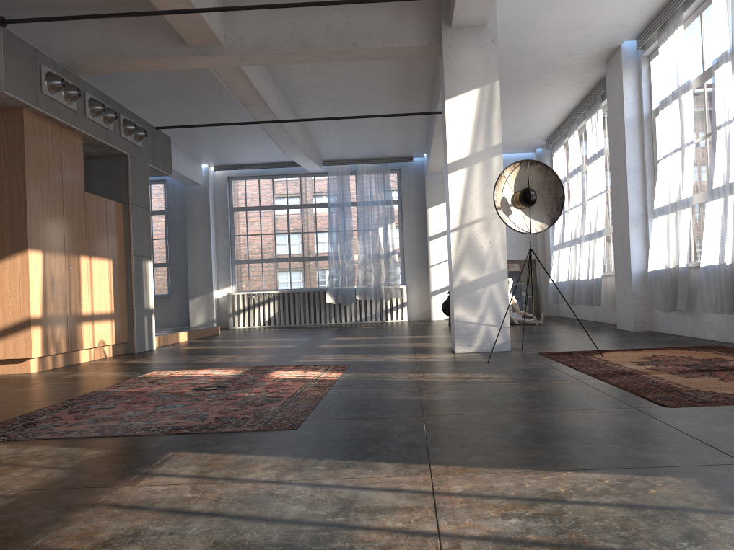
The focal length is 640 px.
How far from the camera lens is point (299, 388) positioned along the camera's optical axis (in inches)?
180

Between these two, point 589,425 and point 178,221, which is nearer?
point 589,425

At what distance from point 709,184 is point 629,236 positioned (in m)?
2.14

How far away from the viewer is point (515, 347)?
7.02 meters

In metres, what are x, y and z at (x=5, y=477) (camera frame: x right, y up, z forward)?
(-1.39, -0.78, 2.51)

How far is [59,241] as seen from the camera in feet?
23.7

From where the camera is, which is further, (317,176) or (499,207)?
(317,176)

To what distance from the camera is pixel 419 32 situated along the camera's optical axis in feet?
23.0

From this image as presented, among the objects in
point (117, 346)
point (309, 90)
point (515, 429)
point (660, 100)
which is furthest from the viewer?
point (309, 90)

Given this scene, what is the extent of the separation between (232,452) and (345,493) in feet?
2.73

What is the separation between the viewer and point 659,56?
8.03 meters

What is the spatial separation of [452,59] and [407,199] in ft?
29.3

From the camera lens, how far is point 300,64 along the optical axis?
9.18 m

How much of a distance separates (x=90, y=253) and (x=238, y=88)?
2869 mm

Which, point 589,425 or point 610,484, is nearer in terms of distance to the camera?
point 610,484

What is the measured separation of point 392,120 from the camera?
480 inches

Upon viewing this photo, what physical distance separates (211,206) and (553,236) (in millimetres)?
8199

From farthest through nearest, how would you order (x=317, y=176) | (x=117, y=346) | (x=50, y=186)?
(x=317, y=176) → (x=117, y=346) → (x=50, y=186)

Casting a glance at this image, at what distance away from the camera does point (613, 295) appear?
10519 mm

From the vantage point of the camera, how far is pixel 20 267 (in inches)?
261

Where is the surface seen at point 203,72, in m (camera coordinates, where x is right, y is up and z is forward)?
(-2.35, 2.92, 9.39)

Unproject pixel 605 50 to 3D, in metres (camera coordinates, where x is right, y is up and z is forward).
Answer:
(3.36, 3.17, 8.96)

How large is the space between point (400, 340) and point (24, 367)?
180 inches
